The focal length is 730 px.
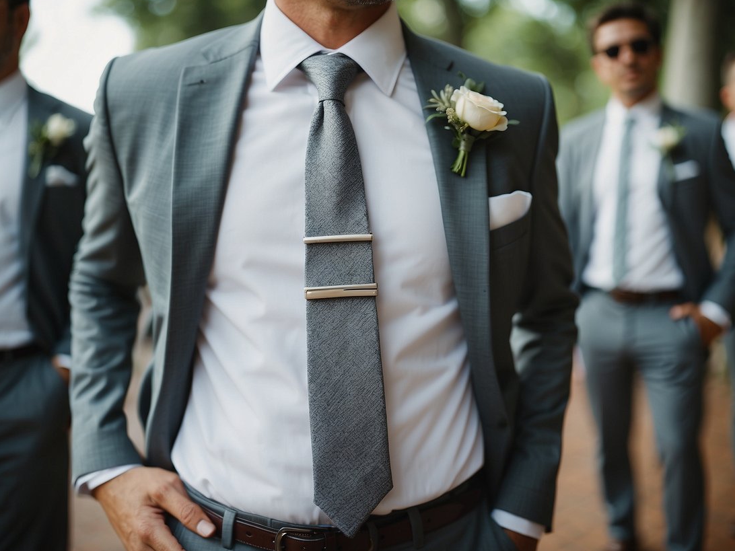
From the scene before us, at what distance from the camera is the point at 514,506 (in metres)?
1.89

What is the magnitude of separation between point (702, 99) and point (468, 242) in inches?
281

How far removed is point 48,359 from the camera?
299 centimetres

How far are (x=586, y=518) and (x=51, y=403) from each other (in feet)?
12.5

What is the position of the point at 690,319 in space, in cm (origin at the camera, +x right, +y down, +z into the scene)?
(192, 26, 433)

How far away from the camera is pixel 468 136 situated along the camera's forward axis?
1.74 m

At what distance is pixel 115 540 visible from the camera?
16.1 feet

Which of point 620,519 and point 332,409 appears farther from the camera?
point 620,519

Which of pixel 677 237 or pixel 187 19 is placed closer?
pixel 677 237

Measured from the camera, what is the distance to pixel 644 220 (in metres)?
4.44

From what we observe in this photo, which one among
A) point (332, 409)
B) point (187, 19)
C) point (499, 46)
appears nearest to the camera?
point (332, 409)

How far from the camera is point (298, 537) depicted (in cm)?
161

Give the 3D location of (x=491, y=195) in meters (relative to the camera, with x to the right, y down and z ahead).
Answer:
(0.30, -0.20, 1.79)

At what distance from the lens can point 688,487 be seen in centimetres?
420

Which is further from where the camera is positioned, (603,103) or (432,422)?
(603,103)

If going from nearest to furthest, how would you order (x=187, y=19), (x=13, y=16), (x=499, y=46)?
(x=13, y=16) < (x=187, y=19) < (x=499, y=46)

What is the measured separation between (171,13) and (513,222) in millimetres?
17261

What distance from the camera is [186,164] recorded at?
169cm

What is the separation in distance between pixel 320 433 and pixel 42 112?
7.39 feet

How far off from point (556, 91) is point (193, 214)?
30130 millimetres

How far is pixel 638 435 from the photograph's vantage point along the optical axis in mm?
6966

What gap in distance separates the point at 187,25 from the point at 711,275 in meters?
15.1

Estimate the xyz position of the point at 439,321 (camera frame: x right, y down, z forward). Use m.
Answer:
(0.17, 0.11, 1.75)
